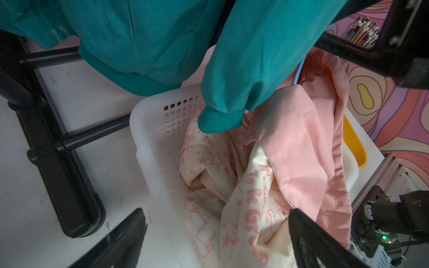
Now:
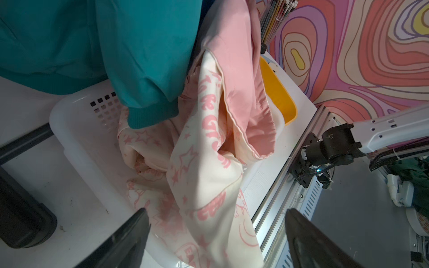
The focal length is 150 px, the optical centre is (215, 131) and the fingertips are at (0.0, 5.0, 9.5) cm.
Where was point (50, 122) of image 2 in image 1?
[130, 120]
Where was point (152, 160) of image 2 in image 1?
[217, 188]
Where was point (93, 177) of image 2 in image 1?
[157, 186]
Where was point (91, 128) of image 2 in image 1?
[157, 132]
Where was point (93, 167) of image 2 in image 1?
[158, 175]
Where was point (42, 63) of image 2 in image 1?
[144, 64]
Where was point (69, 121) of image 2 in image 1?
[145, 122]
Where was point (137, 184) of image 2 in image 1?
[202, 208]
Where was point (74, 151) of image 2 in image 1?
[145, 154]
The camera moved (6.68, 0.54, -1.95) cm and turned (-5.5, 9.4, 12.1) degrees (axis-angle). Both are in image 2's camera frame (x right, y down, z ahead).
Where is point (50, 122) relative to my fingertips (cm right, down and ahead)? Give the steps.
In image 1: (130, 120)
Lens distortion: small
Without the rotation = (130, 120) rotated by (5.5, -9.4, -12.1) degrees = (91, 127)
Shift in x = 91 − 50 = 41 px
Pixels from centre = 91 − 215 = -124 px
Depth = (focal length × move right − pixels from centre × move ahead) ÷ shift = (150 × 6.68 − (-124) × (-1.95)) ÷ 41 = (1002 − 241.8) ÷ 41 = 760.2 ÷ 41 = 18.5 cm
Right of the camera = (x − centre x) × depth ÷ focal length = (50 − 215) × 18.5 ÷ 150 = -20.4 cm
Down from the camera = (y − centre y) × depth ÷ focal length = (122 − 131) × 18.5 ÷ 150 = -1.1 cm
From the fingertips = (right, down, depth) − fingertips = (-20.4, -1.1, 18.5) − (0.0, 5.0, 9.5) = (-20.4, -6.1, 9.0) cm
Between the fingers? no
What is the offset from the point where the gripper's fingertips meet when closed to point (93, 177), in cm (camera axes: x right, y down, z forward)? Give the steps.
In image 1: (157, 186)
Lens distortion: small
Without the rotation = (157, 186) rotated by (5.5, -9.4, -12.1) degrees = (142, 187)
Shift in x = 142 − 93 = 49 px
Pixels from centre = 142 − 215 = -73 px
Depth = (focal length × move right − pixels from centre × move ahead) ÷ shift = (150 × 6.68 − (-73) × (-1.95)) ÷ 49 = (1002 − 142.35) ÷ 49 = 859.65 ÷ 49 = 17.5 cm
Right of the camera ≈ -14.3 cm
Down from the camera ≈ 5.0 cm
From the fingertips = (right, down, depth) − fingertips = (-14.3, 5.0, 17.5) − (0.0, 5.0, 9.5) = (-14.3, 0.0, 8.0) cm
Between the fingers? no
